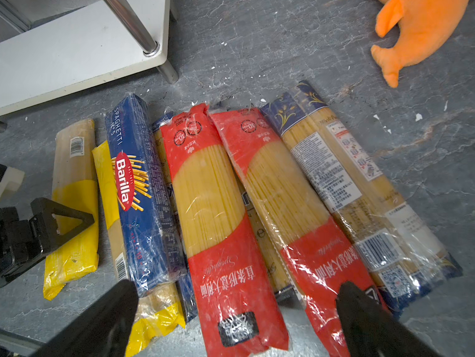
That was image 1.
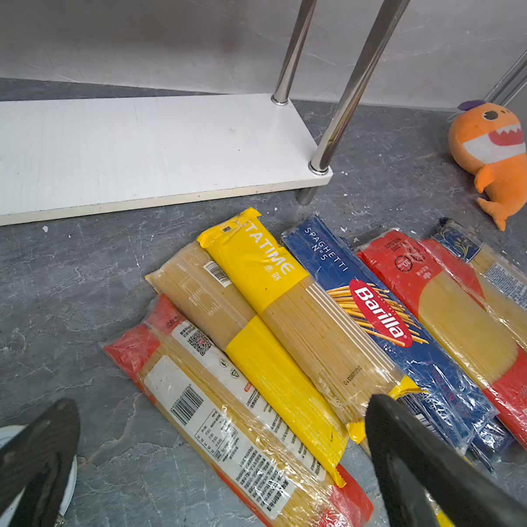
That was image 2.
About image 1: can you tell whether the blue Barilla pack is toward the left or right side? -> Left.
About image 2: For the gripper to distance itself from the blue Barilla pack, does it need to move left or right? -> Left.
